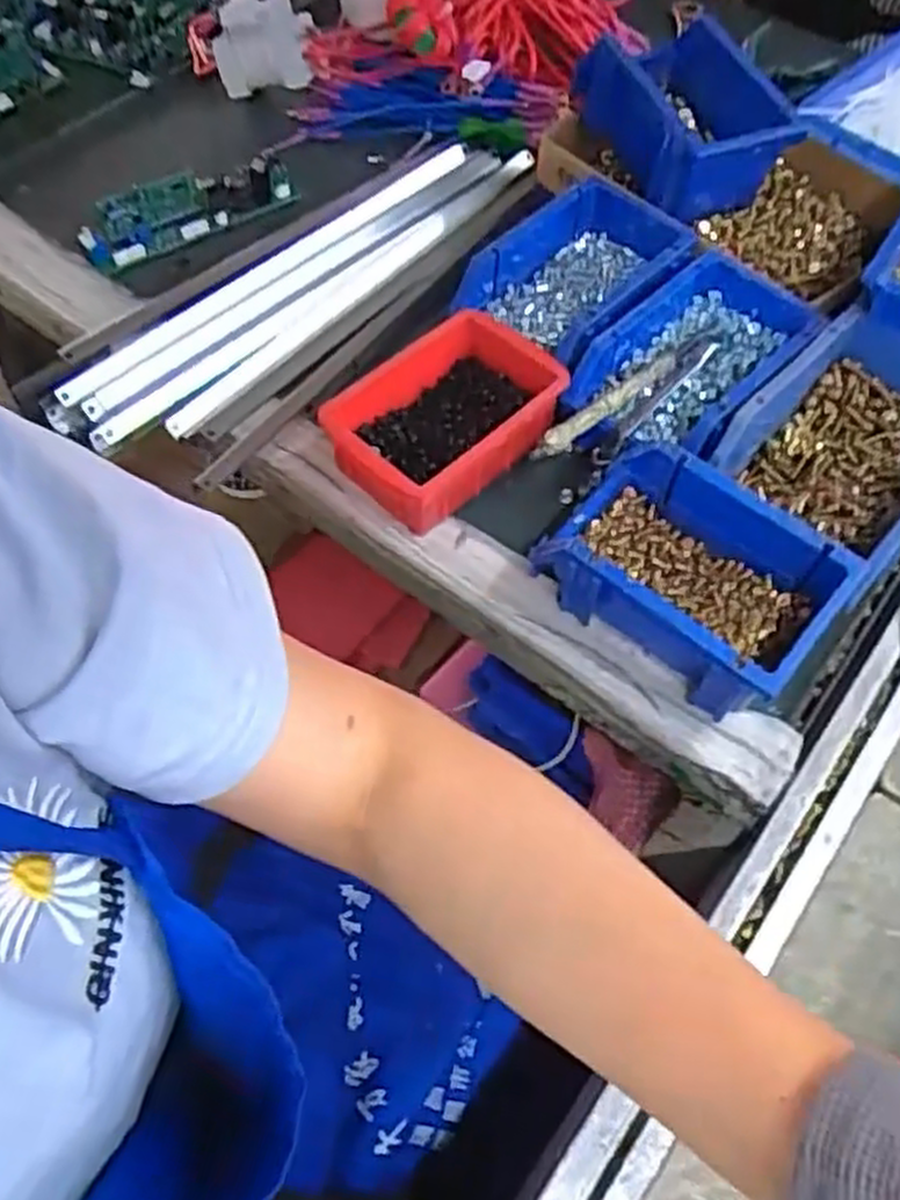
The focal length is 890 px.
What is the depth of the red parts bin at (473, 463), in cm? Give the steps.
Opposite edges: (359, 487), (538, 346)
True size ~ 15.2 cm
Apparent size = sqrt((538 - 359)**2 + (487 - 346)**2) = 228 px
Distance from the camera = focal length * true size / apparent size = 890 * 15.2 / 228 = 59.3 cm
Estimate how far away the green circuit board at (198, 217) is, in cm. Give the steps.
Opposite edges: (81, 249), (285, 166)
True size ~ 17.7 cm
Apparent size = sqrt((285 - 81)**2 + (249 - 166)**2) = 220 px
Distance from the camera = focal length * true size / apparent size = 890 * 17.7 / 220 = 71.6 cm
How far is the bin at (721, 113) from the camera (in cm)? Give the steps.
Opposite edges: (599, 40), (746, 202)
True size ~ 17.0 cm
Apparent size = sqrt((746 - 599)**2 + (202 - 40)**2) = 219 px
Distance from the camera = focal length * true size / apparent size = 890 * 17.0 / 219 = 69.1 cm
